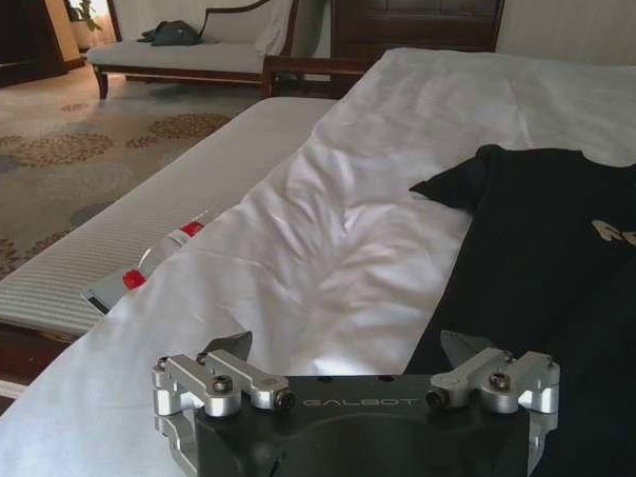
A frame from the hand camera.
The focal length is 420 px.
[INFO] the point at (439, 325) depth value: 34.5 centimeters.
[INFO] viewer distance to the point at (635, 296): 35.2 centimeters.
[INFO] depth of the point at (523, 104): 91.6 centimeters.
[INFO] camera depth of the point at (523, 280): 39.2 centimeters.
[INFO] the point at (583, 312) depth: 35.1 centimeters.
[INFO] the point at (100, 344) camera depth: 31.8 centimeters.
